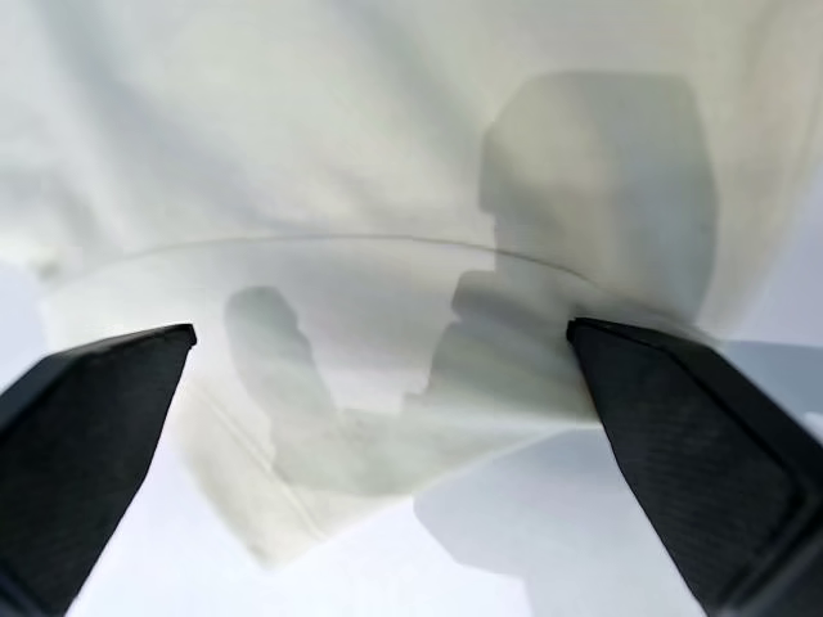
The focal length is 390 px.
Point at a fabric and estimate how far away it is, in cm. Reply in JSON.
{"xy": [378, 196], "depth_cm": 10.5}
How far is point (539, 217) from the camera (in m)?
0.089
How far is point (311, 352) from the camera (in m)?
0.117
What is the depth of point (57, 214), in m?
0.147
